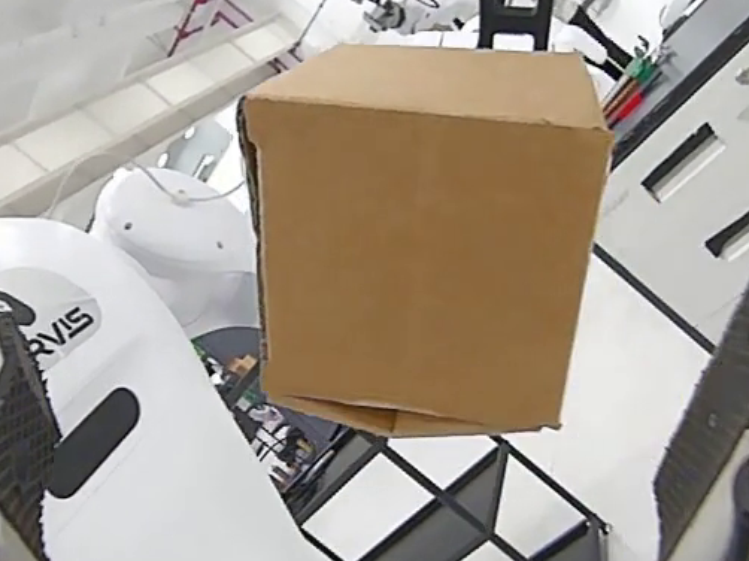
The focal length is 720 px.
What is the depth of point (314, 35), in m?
6.956
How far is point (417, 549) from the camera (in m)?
1.922
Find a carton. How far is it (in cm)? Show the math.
Location: (422, 236)
Endpoints: (257, 240), (593, 240)
Size in the image = 593 − 257 = 336 px
Actual size ≈ 7.7 cm
Distance = focal length × actual size / size in the image = 720 × 7.7 / 336 = 16.5 cm
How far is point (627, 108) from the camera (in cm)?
112.4
